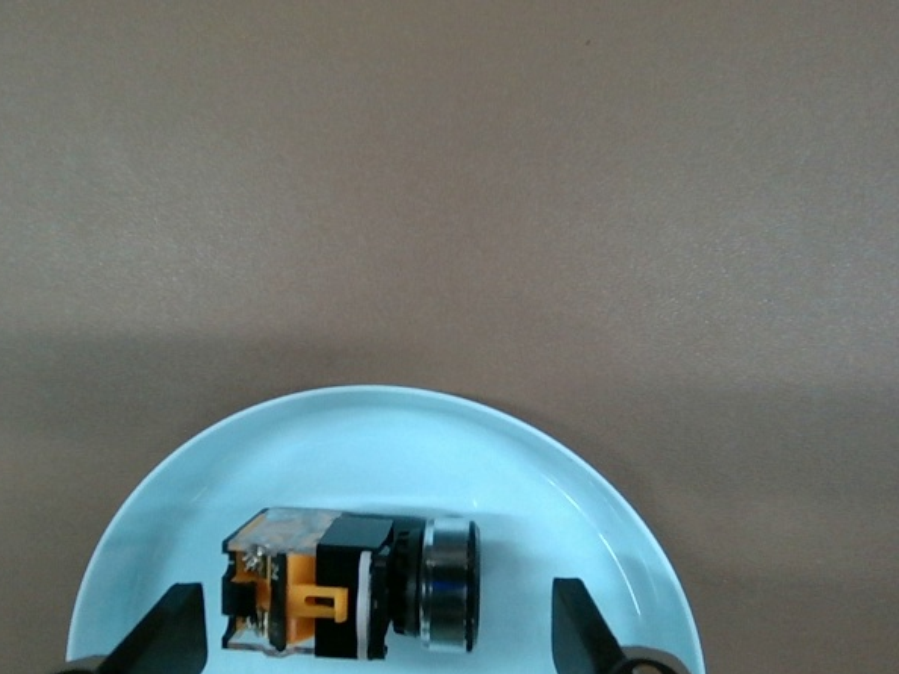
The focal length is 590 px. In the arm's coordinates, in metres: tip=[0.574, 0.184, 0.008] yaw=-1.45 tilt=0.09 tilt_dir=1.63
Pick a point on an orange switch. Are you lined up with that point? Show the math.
Orange switch: at (351, 602)
Spot straight below the gripper: (382, 592)
Error right in the picture: about -0.005 m
Error up in the picture: about 0.005 m
Picture right, in the arm's axes = (cos(yaw), sin(yaw)) = (cos(-1.45), sin(-1.45)) = (0.121, -0.993)
Picture up, in the arm's axes = (-sin(yaw), cos(yaw)) = (0.993, 0.121)
Move = error right * picture right + error up * picture up = -0.005 * (0.121, -0.993) + 0.005 * (0.993, 0.121) = (0.004, 0.006) m
New position = tip + move = (0.574, 0.184) + (0.004, 0.006) = (0.578, 0.190) m
Distance to move = sqrt(0.004^2 + 0.006^2) = 0.007 m
Lined up (within 0.02 m)? 0.007 < 0.02, so yes
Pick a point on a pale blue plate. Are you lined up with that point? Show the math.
Pale blue plate: at (144, 530)
Spot straight below the gripper: (382, 592)
Error right in the picture: about -0.074 m
Error up in the picture: about 0.013 m
Picture right, in the arm's axes = (cos(yaw), sin(yaw)) = (cos(-1.45), sin(-1.45)) = (0.121, -0.993)
Picture up, in the arm's axes = (-sin(yaw), cos(yaw)) = (0.993, 0.121)
Move = error right * picture right + error up * picture up = -0.074 * (0.121, -0.993) + 0.013 * (0.993, 0.121) = (0.004, 0.075) m
New position = tip + move = (0.574, 0.184) + (0.004, 0.075) = (0.578, 0.259) m
Distance to move = sqrt(0.004^2 + 0.075^2) = 0.075 m
Lined up (within 0.02 m)? 0.075 >= 0.02, so no
